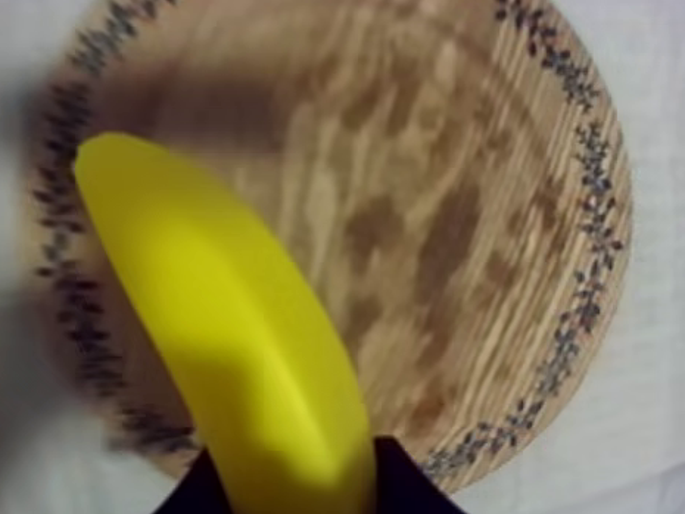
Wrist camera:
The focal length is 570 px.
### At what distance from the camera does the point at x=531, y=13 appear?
I'd say 27.6 cm.

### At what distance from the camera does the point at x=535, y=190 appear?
I'd say 28.9 cm.

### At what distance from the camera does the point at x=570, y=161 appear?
I'd say 28.8 cm.

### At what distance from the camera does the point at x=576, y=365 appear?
I'd say 29.6 cm.

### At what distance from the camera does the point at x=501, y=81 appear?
I'd say 28.1 cm.

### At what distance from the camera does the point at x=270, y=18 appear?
I'd say 26.6 cm.

